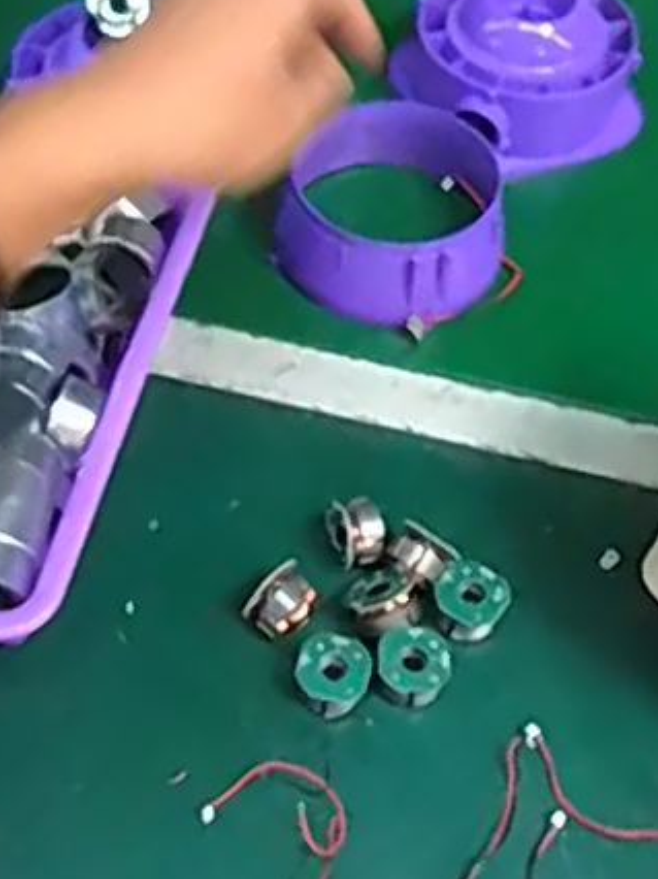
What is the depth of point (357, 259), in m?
0.661
